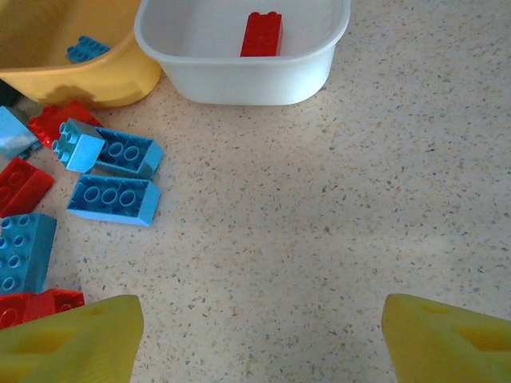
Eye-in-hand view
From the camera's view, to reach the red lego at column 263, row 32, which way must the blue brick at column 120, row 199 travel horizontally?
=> right
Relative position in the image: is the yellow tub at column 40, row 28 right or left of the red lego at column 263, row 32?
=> left
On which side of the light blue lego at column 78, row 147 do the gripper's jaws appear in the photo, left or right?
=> right
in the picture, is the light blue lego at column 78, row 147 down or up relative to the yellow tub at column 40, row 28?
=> down
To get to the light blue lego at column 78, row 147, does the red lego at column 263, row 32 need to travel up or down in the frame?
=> down
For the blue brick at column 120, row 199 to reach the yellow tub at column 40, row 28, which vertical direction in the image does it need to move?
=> up
